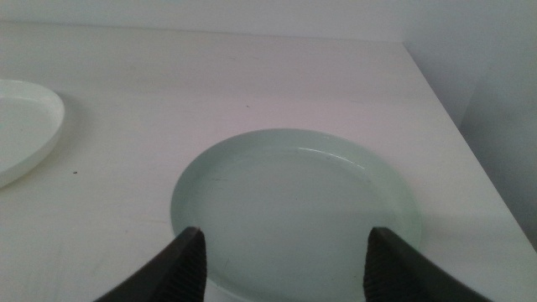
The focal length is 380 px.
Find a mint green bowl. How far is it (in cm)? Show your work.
Location: (293, 201)
Edge pixels: (170, 215), (419, 215)
Span in pixels = 419 − 170 = 249 px
Real span ≈ 18.8 cm
Depth = focal length × real span ÷ span in pixels = 380 × 18.8 ÷ 249 = 28.7 cm
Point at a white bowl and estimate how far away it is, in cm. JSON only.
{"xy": [20, 126], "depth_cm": 37.5}
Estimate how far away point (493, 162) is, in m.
0.577
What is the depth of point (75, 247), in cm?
27.1
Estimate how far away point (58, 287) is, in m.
0.246
